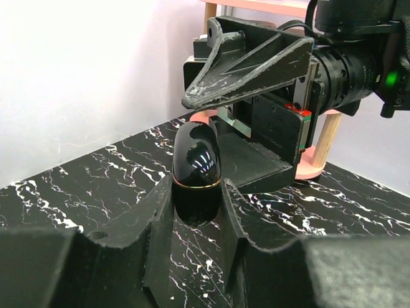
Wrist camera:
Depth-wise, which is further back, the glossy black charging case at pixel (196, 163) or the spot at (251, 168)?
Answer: the spot at (251, 168)
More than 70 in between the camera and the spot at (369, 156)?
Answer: no
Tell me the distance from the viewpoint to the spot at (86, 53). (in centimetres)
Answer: 57.6 cm
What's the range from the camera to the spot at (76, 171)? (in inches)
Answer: 24.7 in
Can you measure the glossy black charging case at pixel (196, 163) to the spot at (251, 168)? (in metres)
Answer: 0.083 m
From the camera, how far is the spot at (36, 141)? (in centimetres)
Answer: 57.6 cm
